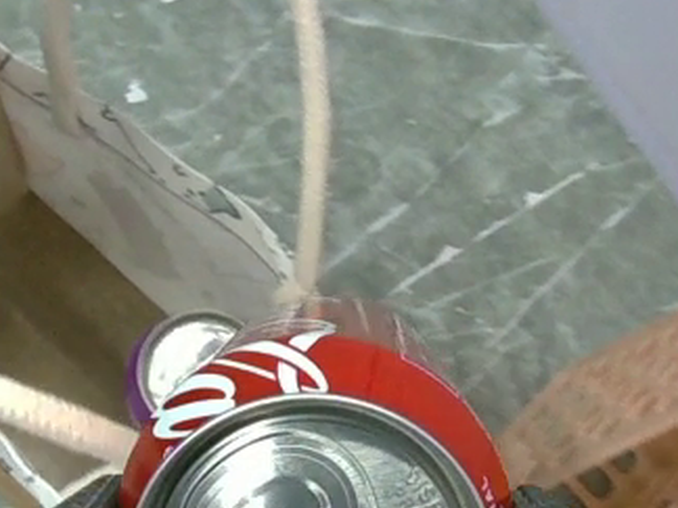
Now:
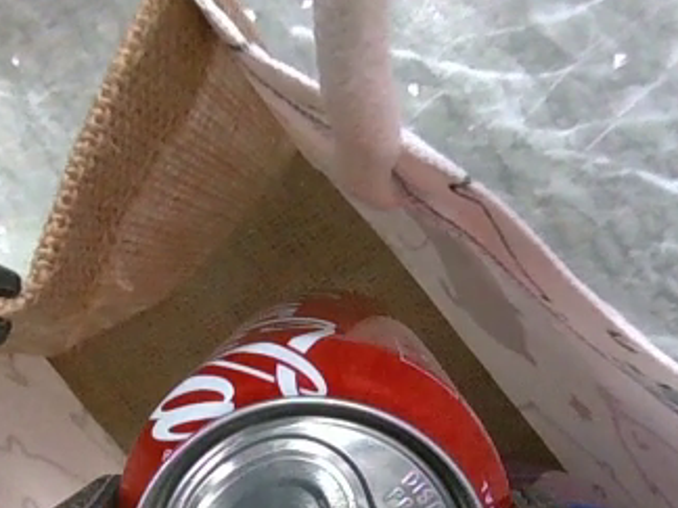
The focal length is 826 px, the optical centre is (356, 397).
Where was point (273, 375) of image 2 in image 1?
moved
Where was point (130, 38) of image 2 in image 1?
out of view
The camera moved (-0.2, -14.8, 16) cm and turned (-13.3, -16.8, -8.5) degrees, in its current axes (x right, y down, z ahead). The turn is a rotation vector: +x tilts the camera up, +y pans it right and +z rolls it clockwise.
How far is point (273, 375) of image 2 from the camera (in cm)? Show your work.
In image 1: it moved, so can't triangulate
Depth by eye: about 12.2 cm
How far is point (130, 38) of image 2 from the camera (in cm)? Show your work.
In image 1: out of view, so can't triangulate
Depth by eye: about 13.0 cm
